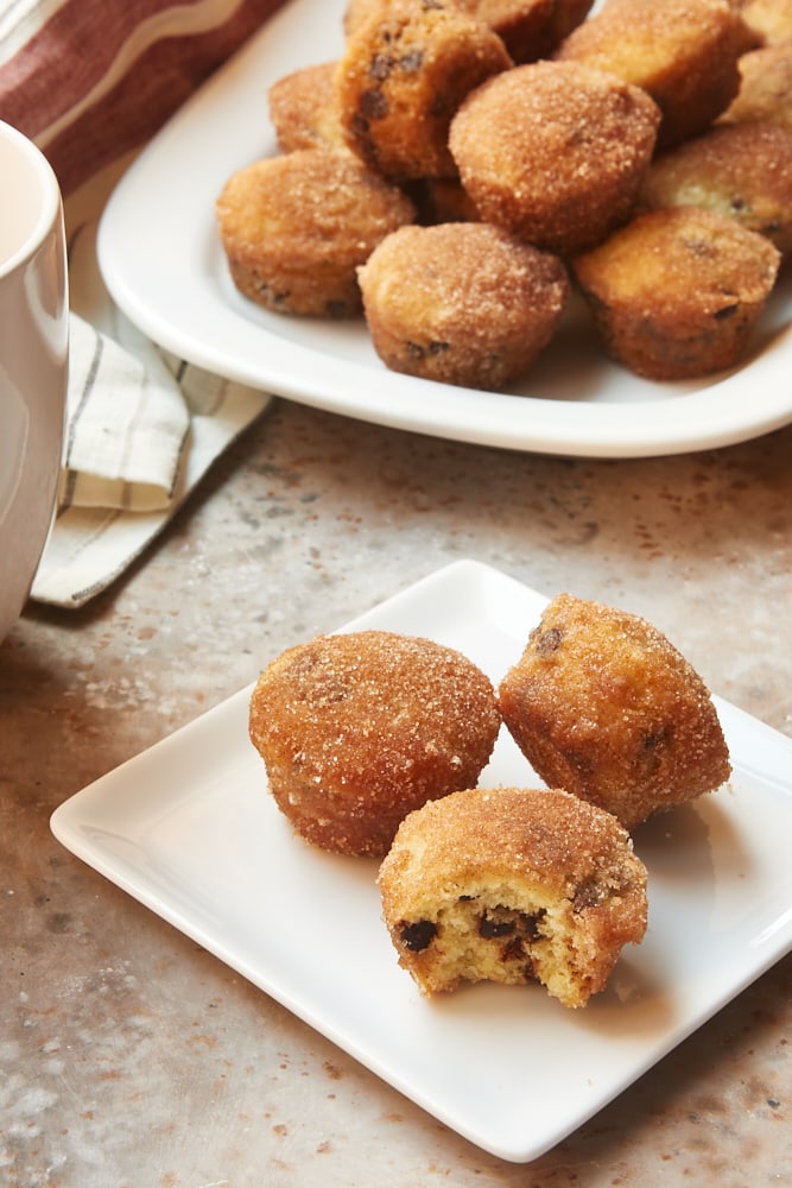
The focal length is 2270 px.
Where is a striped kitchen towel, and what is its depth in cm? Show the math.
Position in the image: (127, 431)
Edge pixels: (102, 178), (113, 581)
Span in the image = √((113 − 102)² + (581 − 178)²) = 403 px
Physical span ≈ 9.3 cm
Depth = focal length × physical span ÷ span in the image = 2270 × 9.3 ÷ 403 = 52.4 cm
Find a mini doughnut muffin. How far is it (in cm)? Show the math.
Position in the image: (512, 892)
Edge pixels: (379, 885), (645, 899)
Span in the image = √((645 − 379)² + (899 − 885)²) = 266 px
Physical span ≈ 4.5 cm
Depth = focal length × physical span ÷ span in the image = 2270 × 4.5 ÷ 266 = 38.4 cm
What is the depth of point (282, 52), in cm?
64.4
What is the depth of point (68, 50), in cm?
59.7
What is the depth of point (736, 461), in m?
0.53
